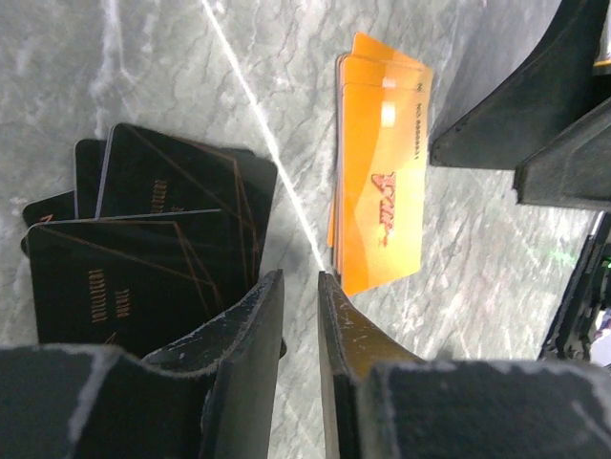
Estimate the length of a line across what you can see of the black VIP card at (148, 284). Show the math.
True size ≈ 5.8 cm
Edge pixels: (33, 293), (240, 278)
Size in pixels = √((240 − 33)² + (293 − 278)²) = 208 px
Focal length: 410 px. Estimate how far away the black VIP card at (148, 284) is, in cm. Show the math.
Distance from the camera = focal length × true size ÷ size in pixels = 410 × 5.8 ÷ 208 = 11.4 cm
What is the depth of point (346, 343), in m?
0.082
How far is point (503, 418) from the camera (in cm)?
3.1
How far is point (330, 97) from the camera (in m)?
0.157
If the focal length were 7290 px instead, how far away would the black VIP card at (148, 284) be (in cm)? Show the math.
Distance from the camera = focal length × true size ÷ size in pixels = 7290 × 5.8 ÷ 208 = 203.3 cm
